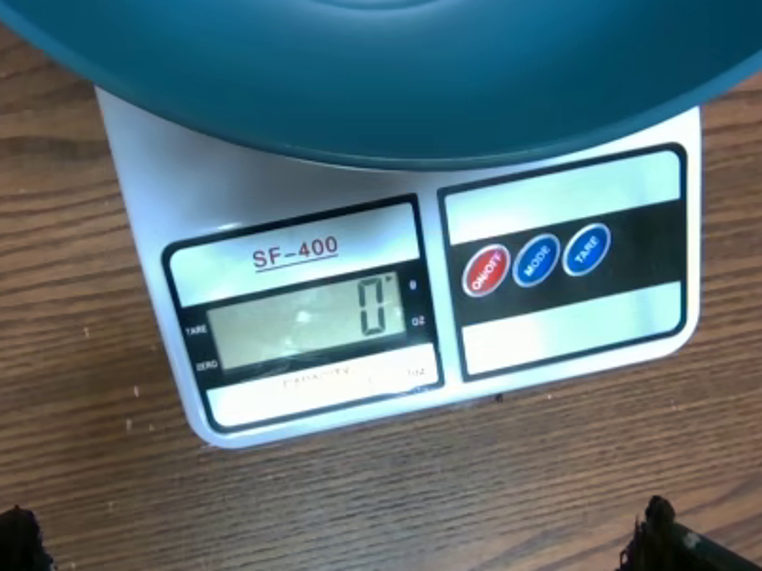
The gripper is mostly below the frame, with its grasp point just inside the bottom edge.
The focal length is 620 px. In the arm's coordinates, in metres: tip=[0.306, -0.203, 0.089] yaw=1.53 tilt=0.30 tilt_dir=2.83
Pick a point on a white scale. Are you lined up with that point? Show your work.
White scale: pixel (373, 294)
Going straight down, the gripper lands at: (320, 401)
Gap right in the image: about 0.014 m
Gap up in the image: about 0.032 m
Image right, in the arm's axes = (cos(yaw), sin(yaw)) = (cos(1.53), sin(1.53)) = (0.041, 0.999)
Image up, in the arm's axes = (-sin(yaw), cos(yaw)) = (-0.999, 0.041)
Move = gap right * image right + gap up * image up = 0.014 * (0.041, 0.999) + 0.032 * (-0.999, 0.041) = (-0.031, 0.015) m
Target = tip + move = (0.306, -0.203) + (-0.031, 0.015) = (0.275, -0.188) m
Distance to move = sqrt((-0.031)^2 + 0.015^2) = 0.034 m
Lined up (within 0.02 m)? 0.034 >= 0.02, so no
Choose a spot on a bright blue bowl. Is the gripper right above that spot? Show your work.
Bright blue bowl: pixel (418, 80)
Going straight down, the gripper lands at: (320, 401)
Gap right in the image: about 0.017 m
Gap up in the image: about 0.078 m
Image right, in the arm's axes = (cos(yaw), sin(yaw)) = (cos(1.53), sin(1.53)) = (0.041, 0.999)
Image up, in the arm's axes = (-sin(yaw), cos(yaw)) = (-0.999, 0.041)
Move = gap right * image right + gap up * image up = 0.017 * (0.041, 0.999) + 0.078 * (-0.999, 0.041) = (-0.077, 0.020) m
Target = tip + move = (0.306, -0.203) + (-0.077, 0.020) = (0.229, -0.183) m
Distance to move = sqrt((-0.077)^2 + 0.020^2) = 0.080 m
Lined up (within 0.02 m)? 0.080 >= 0.02, so no
